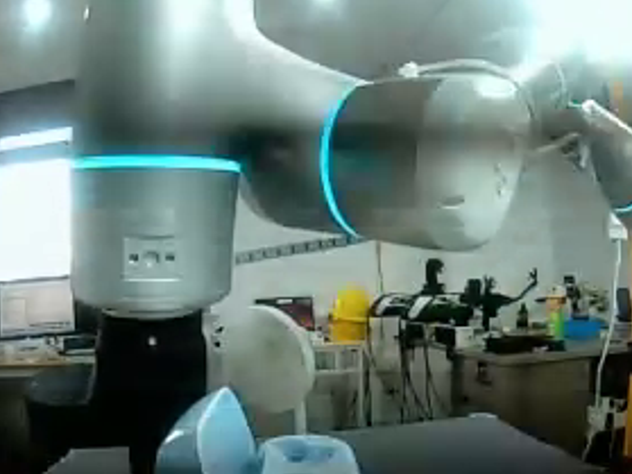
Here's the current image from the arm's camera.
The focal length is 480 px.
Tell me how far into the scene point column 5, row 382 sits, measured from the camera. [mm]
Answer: 2328 millimetres
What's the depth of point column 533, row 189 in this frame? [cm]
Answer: 305.7 centimetres
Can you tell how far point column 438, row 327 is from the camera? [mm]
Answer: 1953 millimetres
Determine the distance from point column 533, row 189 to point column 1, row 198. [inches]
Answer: 142.4 inches
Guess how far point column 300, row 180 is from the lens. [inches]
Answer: 9.8 inches
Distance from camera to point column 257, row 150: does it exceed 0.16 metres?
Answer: yes
